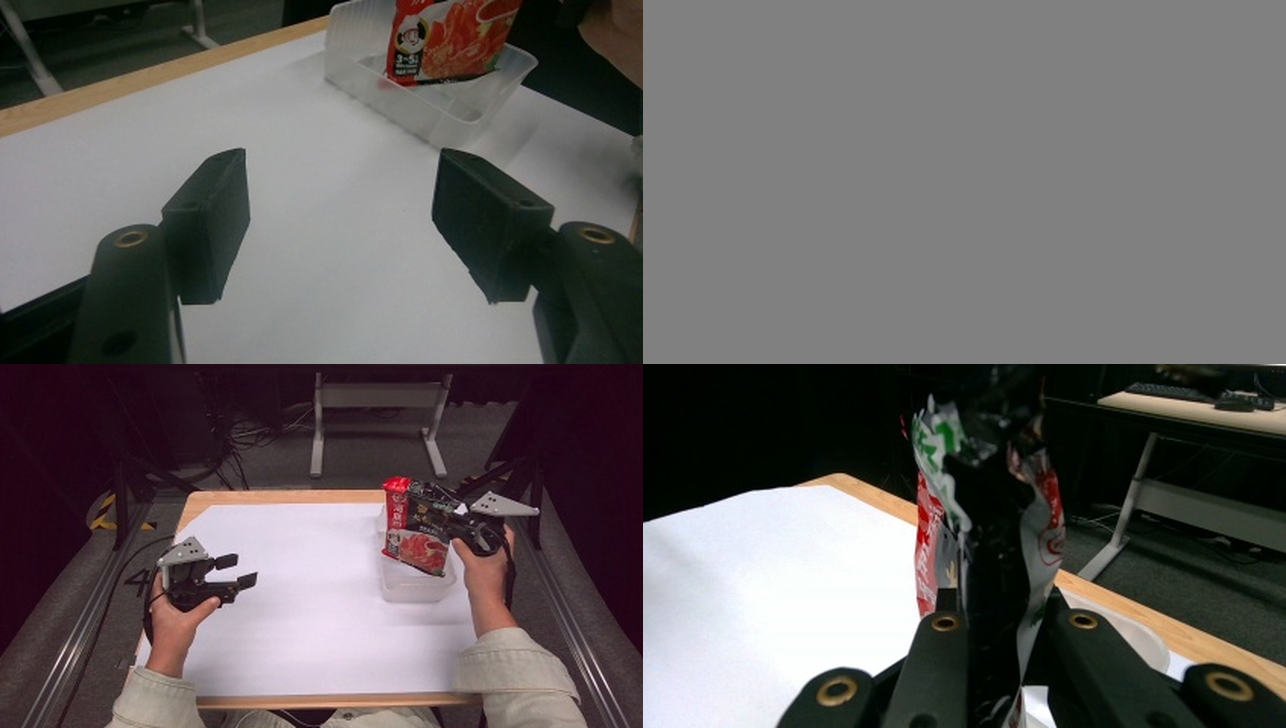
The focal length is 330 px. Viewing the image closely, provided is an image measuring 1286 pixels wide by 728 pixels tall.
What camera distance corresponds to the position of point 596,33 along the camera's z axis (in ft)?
1.131

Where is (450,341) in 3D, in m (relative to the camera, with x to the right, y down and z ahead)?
(0.096, 0.119, 0.243)

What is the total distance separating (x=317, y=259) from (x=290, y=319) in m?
0.053

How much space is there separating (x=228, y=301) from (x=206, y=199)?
18.8 centimetres

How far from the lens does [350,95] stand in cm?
44.6

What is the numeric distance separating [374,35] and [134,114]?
1.158 feet

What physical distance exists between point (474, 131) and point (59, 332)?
1.279 ft

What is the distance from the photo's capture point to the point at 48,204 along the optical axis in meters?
0.272

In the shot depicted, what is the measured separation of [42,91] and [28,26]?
48.8 cm

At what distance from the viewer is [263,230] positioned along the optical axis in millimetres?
286

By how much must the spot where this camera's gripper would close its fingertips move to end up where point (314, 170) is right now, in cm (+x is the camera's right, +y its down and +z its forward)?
(-1.2, -0.8, 23.7)

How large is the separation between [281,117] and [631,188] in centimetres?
44.0

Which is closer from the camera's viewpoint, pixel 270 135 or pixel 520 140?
pixel 270 135

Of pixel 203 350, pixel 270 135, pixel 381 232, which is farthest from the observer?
pixel 270 135

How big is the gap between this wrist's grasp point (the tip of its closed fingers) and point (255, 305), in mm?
172

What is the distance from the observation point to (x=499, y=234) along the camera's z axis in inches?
3.04

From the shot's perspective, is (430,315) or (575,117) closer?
(430,315)

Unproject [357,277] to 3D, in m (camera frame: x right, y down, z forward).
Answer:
(0.029, 0.078, 0.268)

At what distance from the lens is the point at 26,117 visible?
0.347m

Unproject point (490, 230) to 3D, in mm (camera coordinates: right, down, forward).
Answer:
(42, 12, 81)

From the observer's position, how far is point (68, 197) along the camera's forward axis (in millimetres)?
279

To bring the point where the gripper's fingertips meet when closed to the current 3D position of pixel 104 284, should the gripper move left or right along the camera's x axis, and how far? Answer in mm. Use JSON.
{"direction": "left", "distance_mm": 44}

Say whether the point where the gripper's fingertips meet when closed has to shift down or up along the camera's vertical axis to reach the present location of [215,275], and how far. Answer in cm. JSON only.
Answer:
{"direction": "down", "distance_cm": 2.7}

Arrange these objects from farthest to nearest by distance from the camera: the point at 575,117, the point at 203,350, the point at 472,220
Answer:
the point at 575,117
the point at 203,350
the point at 472,220

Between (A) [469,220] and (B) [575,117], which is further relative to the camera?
(B) [575,117]

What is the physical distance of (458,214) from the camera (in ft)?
0.309

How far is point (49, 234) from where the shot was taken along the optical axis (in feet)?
0.835
